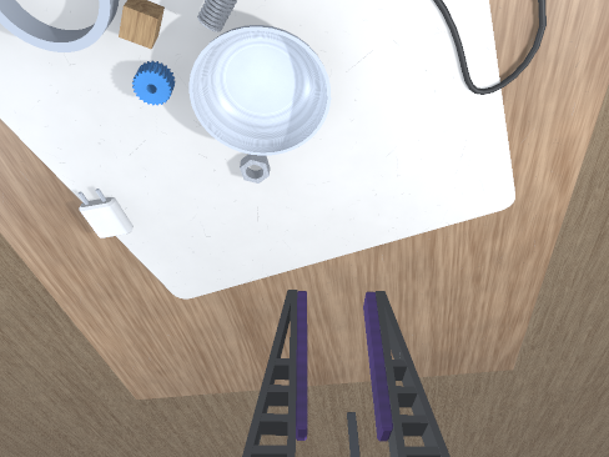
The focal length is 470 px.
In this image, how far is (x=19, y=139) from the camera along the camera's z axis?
1.444 ft

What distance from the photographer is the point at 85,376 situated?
2.583 meters

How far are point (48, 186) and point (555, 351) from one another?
2.634 meters

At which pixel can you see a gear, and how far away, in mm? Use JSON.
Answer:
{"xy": [154, 83], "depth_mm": 379}

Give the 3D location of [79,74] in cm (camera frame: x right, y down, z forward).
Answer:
(-18.9, -13.0, 39.3)

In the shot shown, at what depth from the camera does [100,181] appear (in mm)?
473

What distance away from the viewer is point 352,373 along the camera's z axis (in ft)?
2.483

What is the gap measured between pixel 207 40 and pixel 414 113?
0.190 m

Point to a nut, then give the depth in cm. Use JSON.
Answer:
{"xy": [255, 174], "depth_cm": 46.2}

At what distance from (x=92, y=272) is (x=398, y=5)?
0.455 meters

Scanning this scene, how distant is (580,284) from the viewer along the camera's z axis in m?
2.087

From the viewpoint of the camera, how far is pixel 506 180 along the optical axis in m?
0.480

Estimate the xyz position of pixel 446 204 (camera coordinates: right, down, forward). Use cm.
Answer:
(15.1, -2.6, 50.2)

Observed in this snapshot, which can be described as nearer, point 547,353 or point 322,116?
point 322,116

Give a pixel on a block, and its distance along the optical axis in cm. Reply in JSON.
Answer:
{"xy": [141, 21], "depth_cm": 33.9}

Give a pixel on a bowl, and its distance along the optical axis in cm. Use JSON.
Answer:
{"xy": [260, 90], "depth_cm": 40.1}

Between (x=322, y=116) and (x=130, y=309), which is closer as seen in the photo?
(x=322, y=116)

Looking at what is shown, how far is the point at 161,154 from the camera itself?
1.479ft

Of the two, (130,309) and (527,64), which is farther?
(130,309)

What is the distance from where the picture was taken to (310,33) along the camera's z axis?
1.219 feet

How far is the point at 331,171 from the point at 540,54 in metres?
0.208
